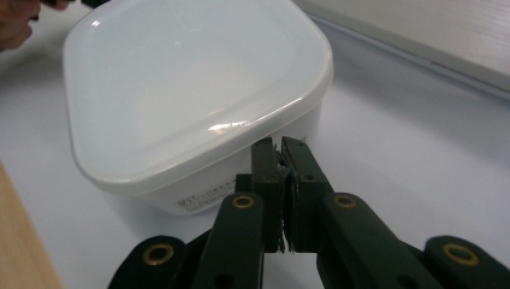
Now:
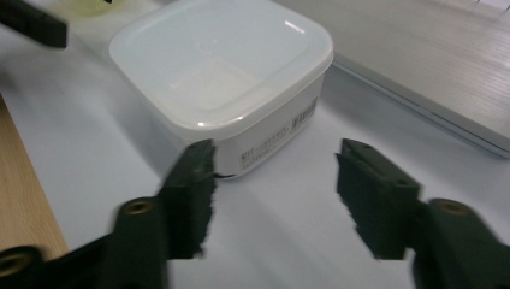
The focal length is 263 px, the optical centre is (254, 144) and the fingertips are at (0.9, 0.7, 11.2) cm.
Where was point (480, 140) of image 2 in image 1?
[490, 87]
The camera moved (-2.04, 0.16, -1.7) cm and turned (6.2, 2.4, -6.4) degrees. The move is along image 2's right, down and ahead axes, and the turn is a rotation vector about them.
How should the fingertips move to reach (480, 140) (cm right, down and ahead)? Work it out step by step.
In image 1: (490, 87)
Lens distortion: small
With the camera's turn undone = (490, 87) rotated by (-6.2, -2.4, 6.4) degrees = (471, 142)
Shift in x = 471 - 480 = -9 px, too small to triangulate
Depth ≈ 17.7 cm
Right of the camera ≈ 15.4 cm
Down from the camera ≈ -0.3 cm
From the fingertips = (right, down, depth) - fingertips = (15.4, -0.3, 17.7) - (0.9, 0.7, 11.2) = (14.5, -1.0, 6.5) cm
Would closing now pinch that exact spot? no
